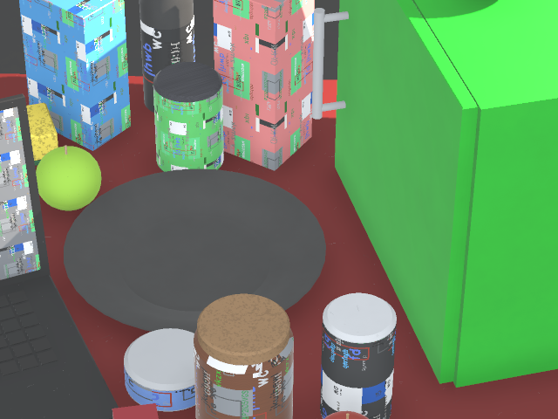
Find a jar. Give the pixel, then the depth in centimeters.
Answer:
(243, 360), 153.6 centimeters

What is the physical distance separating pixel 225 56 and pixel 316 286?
27.9 cm

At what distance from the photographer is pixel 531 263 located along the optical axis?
1621mm

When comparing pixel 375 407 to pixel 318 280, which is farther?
pixel 318 280

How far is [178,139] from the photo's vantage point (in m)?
1.912

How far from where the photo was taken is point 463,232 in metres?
1.584

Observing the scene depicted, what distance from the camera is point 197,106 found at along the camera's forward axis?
1.887 metres

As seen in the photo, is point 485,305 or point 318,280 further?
point 318,280

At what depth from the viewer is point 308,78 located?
195.3cm

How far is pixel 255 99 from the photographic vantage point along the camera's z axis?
6.297 feet

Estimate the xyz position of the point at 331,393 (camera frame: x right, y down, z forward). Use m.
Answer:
(0.048, 0.166, 1.620)

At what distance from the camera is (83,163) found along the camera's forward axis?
187.2cm

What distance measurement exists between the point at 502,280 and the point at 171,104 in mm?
447

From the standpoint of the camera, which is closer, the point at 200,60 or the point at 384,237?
the point at 384,237

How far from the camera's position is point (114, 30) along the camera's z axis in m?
1.933

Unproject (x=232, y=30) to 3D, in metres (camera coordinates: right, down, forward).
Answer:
(-0.049, -0.188, 1.884)

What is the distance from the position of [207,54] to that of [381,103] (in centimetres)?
184.5
